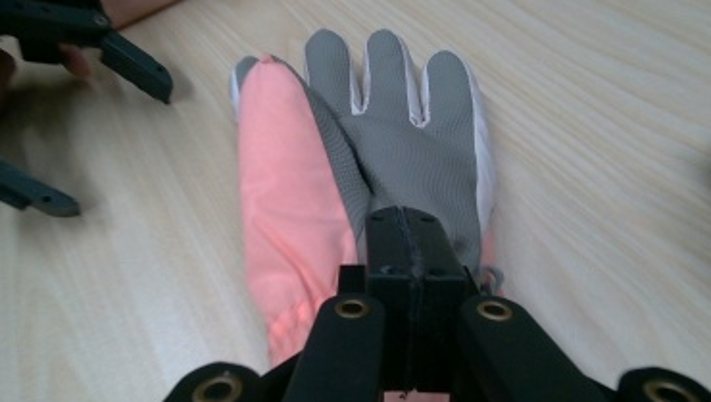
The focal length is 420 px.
By what amount is the spot at <216, 54> deeper than the spot at <421, 252>? Reply in plain English. The difference in camera distance, the spot at <216, 54> minus the spot at <421, 252>, is 179 millimetres.
By what amount is the spot at <24, 14> deeper than the spot at <477, 302>? Reply in plain English. The difference in camera distance, the spot at <24, 14> minus the spot at <477, 302>, is 124 millimetres.
By what amount is the spot at <41, 172> deeper than the spot at <383, 118>? Reply in plain English. The difference in camera distance, the spot at <41, 172> minus the spot at <383, 118>, is 38 millimetres.
i need the depth for the spot at <473, 62>
Reply in plain English. The spot at <473, 62> appears at a camera distance of 228 millimetres.
